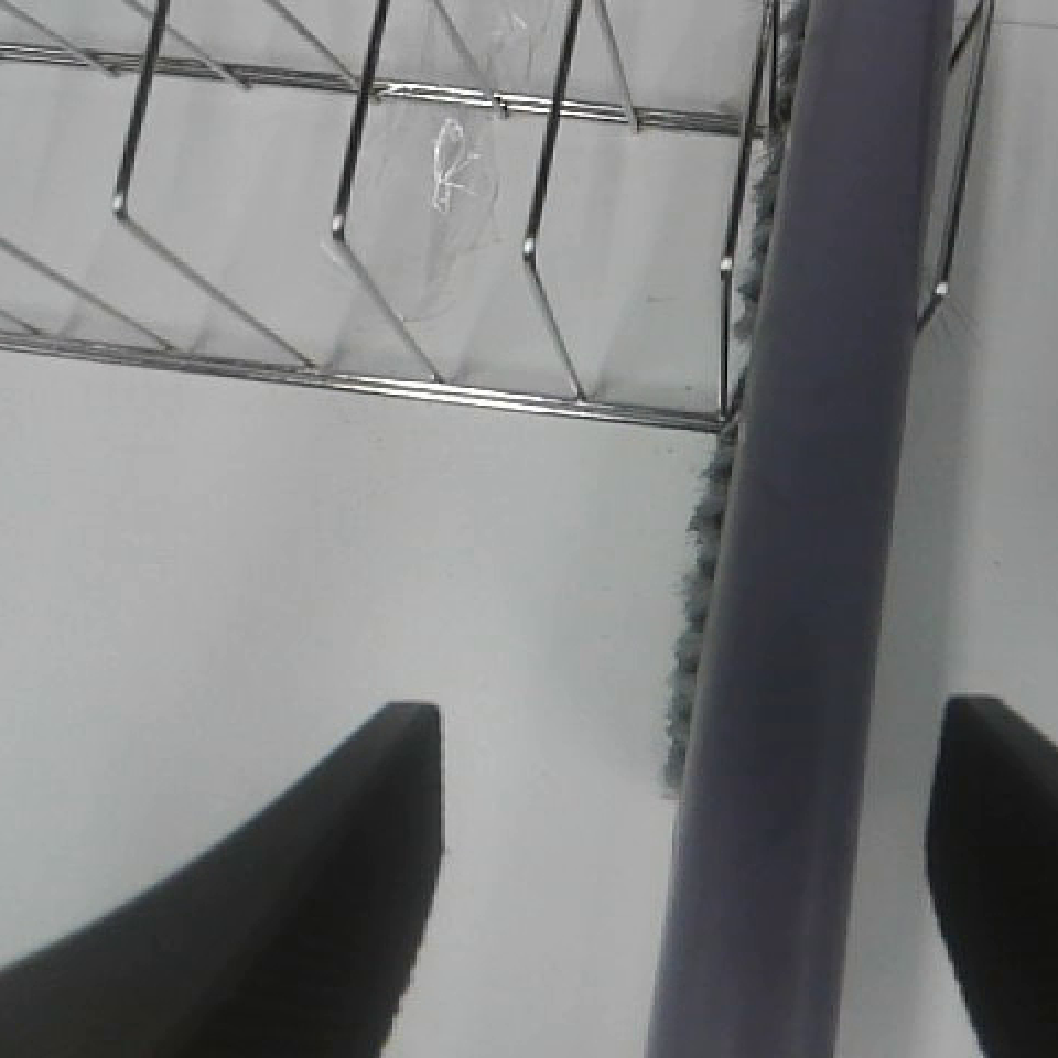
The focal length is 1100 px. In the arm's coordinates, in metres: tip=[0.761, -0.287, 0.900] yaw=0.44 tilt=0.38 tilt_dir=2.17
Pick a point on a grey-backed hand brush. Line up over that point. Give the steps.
Grey-backed hand brush: at (818, 441)
Spot straight below the gripper: (713, 616)
Gap right in the image: about 0.021 m
Gap up in the image: about 0.042 m
Image right, in the arm's axes = (cos(yaw), sin(yaw)) = (cos(0.44), sin(0.44)) = (0.905, 0.426)
Image up, in the arm's axes = (-sin(yaw), cos(yaw)) = (-0.426, 0.905)
Move = gap right * image right + gap up * image up = 0.021 * (0.905, 0.426) + 0.042 * (-0.426, 0.905) = (0.001, 0.047) m
New position = tip + move = (0.761, -0.287) + (0.001, 0.047) = (0.762, -0.240) m
Distance to move = sqrt(0.001^2 + 0.047^2) = 0.047 m
Lined up to begin with (within 0.02 m)? 0.047 >= 0.02, so no
